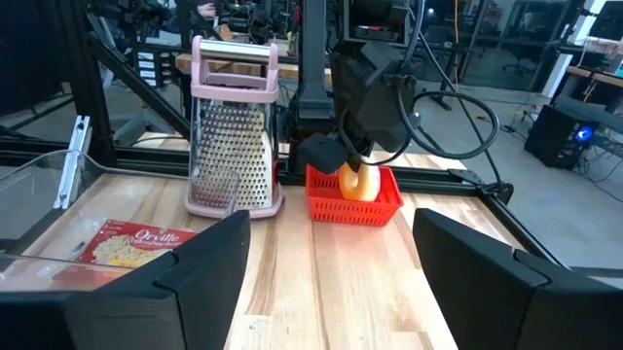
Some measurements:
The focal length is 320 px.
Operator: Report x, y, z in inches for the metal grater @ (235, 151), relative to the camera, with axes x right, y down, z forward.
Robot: (-4.3, -1.3, 18.1)
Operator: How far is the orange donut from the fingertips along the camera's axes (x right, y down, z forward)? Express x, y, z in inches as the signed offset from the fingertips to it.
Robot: (2.7, -0.1, 15.1)
